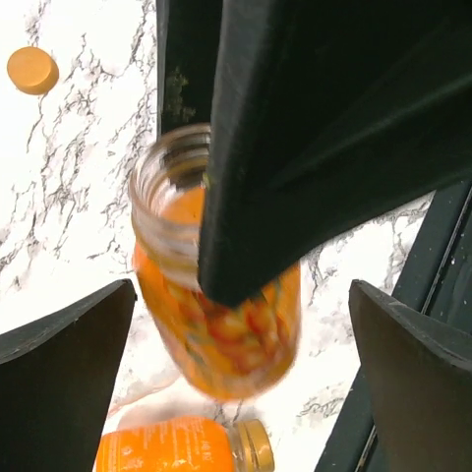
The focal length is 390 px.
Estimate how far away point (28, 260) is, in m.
0.32
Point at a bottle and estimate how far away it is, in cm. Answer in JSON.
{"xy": [230, 353], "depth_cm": 12.4}
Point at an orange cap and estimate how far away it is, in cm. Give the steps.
Location: (31, 69)
Endpoints: (17, 50), (47, 91)
Span in pixels = sqrt((47 - 17)^2 + (91 - 50)^2) = 51 px
Real span ≈ 4.2 cm
Distance from the camera = focal length * real span / span in pixels = 390 * 4.2 / 51 = 32.1 cm
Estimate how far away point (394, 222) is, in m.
0.34
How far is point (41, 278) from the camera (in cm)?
31.6
